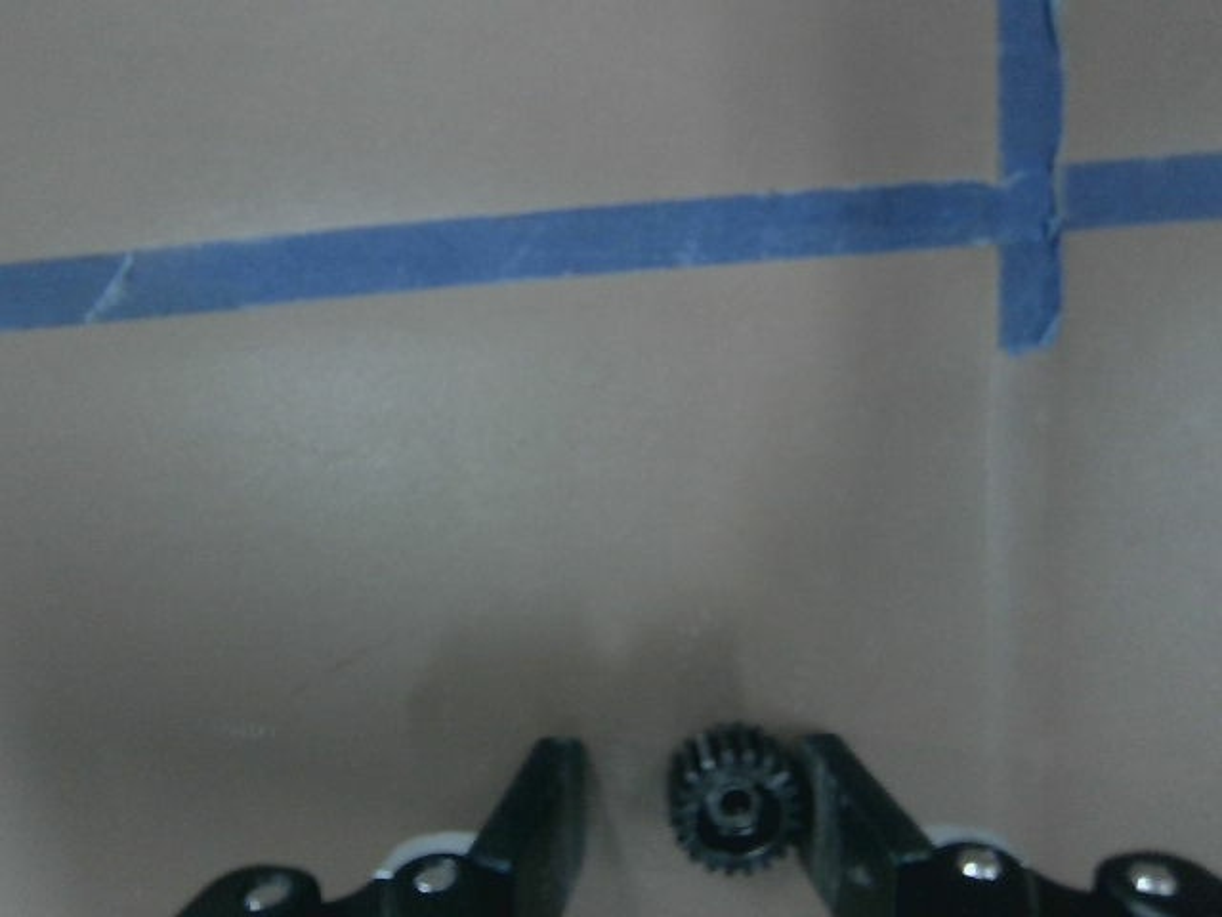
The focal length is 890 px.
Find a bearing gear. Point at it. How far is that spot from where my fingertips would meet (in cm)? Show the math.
Where the fingertips would meet: at (684, 779), depth ≈ 16.0 cm
Bearing gear: at (736, 793), depth ≈ 14.6 cm
Forward = object depth - fingertip depth = 14.6 - 16.0 = -1.4 cm
Right of the fingertips ≈ 0.7 cm
Down from the fingertips ≈ -0.3 cm
Distance = sqrt(forward^2 + right^2 + down^2) = sqrt((-1.4)^2 + 0.7^2 + (-0.3)^2) = 1.6 cm
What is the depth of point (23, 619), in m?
0.144
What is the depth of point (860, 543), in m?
0.144
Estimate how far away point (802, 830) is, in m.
0.145
